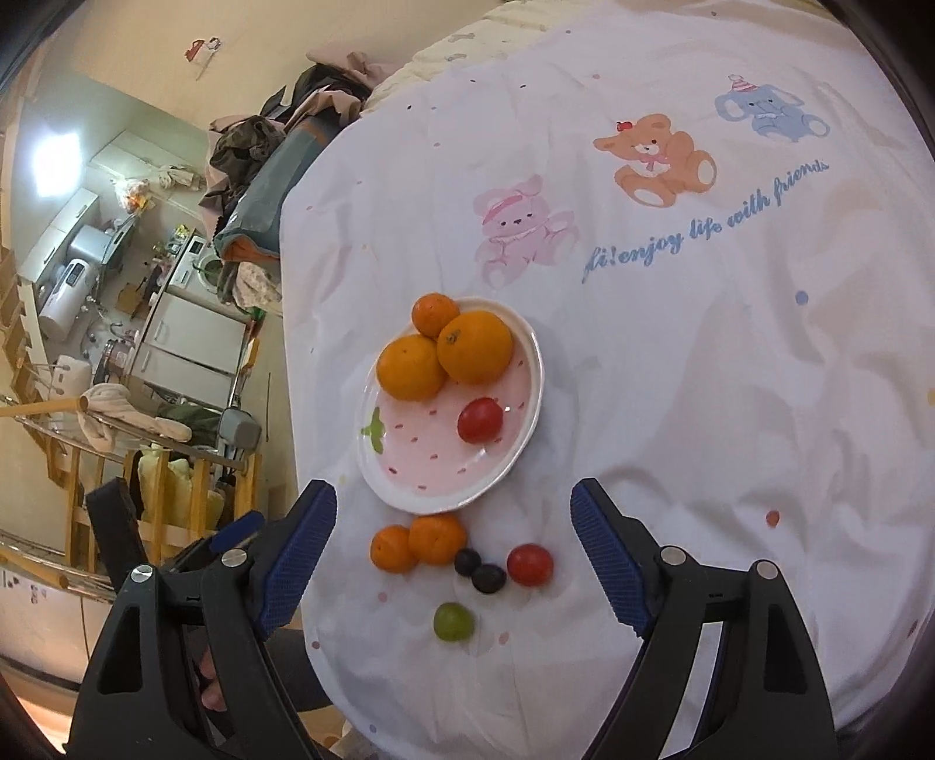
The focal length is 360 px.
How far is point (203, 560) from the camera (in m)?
0.214
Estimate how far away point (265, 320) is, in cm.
232.3
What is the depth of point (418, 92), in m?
0.567
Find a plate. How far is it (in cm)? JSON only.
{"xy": [414, 460], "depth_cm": 32.3}
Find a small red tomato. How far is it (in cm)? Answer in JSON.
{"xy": [482, 418], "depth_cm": 27.1}
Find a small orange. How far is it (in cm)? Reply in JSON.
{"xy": [436, 536], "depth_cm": 25.3}
